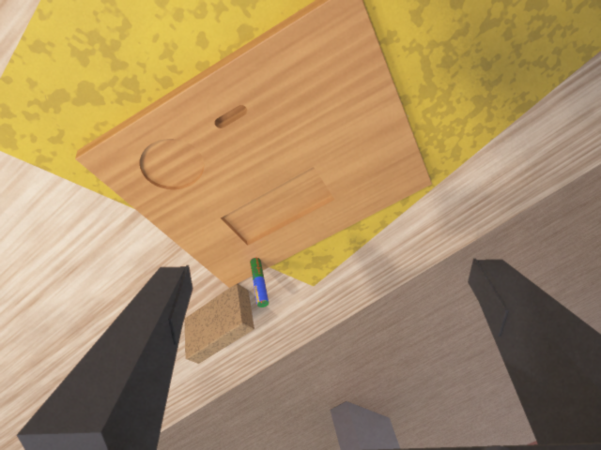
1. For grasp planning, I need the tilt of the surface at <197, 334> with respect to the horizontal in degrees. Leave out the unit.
90
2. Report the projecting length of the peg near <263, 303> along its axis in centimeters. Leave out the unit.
4.2
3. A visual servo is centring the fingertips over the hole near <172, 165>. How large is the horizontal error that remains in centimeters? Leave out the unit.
9.0
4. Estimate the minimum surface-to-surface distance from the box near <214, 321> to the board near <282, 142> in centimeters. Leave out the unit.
0.9
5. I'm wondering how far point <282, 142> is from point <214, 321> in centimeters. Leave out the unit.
17.5
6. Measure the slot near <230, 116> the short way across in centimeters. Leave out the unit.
0.7
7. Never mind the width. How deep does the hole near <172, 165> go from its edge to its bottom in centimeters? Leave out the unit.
0.3
